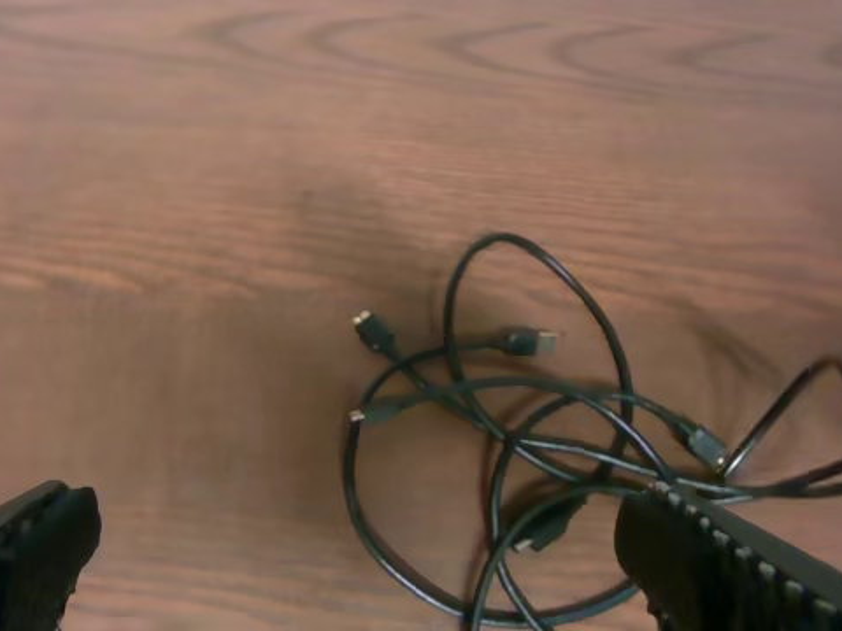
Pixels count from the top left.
### Tool tip moves 50 centimeters along its heading. Still short of the plug near (521, 340) afterwards?
No

### Would lining up on the plug near (521, 340) mean heading right?
Yes

